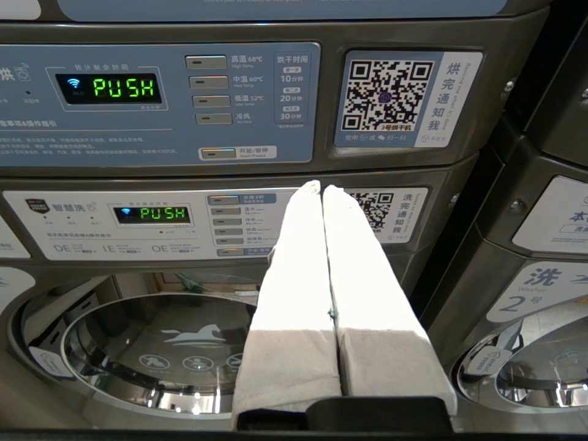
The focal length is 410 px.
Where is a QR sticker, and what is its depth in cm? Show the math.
Location: (389, 81)
Opposite edges: (345, 94), (424, 96)
Apparent size = sqrt((424 - 345)^2 + (96 - 94)^2) = 79 px
Physical size ≈ 6.1 cm
Depth = focal length * physical size / apparent size = 410 * 6.1 / 79 = 31.7 cm
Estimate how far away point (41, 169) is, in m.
0.340
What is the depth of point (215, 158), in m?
0.335
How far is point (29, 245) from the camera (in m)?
0.421
